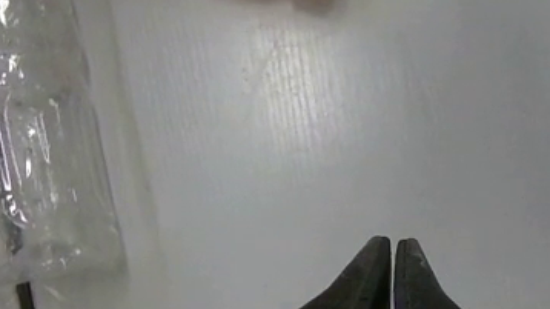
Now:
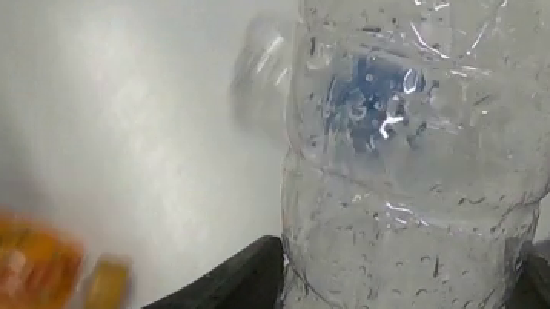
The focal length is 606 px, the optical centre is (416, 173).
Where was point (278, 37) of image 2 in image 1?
out of view
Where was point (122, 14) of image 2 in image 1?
out of view
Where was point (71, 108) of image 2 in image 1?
out of view
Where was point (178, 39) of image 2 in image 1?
out of view
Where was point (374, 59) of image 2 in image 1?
out of view
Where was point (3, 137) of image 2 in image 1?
out of view
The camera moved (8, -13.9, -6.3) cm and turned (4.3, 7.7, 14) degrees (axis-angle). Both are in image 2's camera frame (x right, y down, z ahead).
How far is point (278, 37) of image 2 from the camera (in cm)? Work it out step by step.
In image 1: out of view, so can't triangulate
Depth ≈ 46.7 cm
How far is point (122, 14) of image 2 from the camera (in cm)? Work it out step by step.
In image 1: out of view, so can't triangulate
Depth ≈ 43.2 cm
